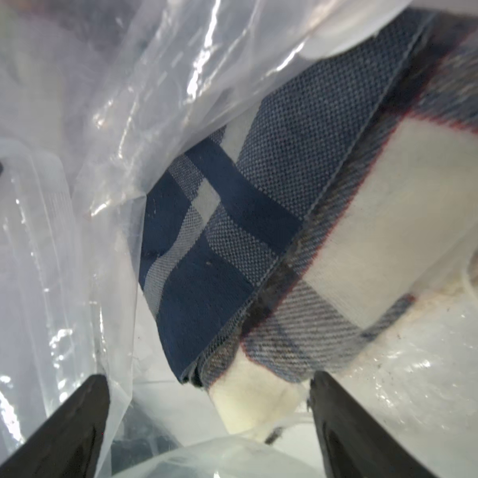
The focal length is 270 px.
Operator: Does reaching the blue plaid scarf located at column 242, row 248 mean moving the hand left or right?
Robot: right
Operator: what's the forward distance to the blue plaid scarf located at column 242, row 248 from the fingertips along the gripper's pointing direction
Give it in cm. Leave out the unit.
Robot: 7.6
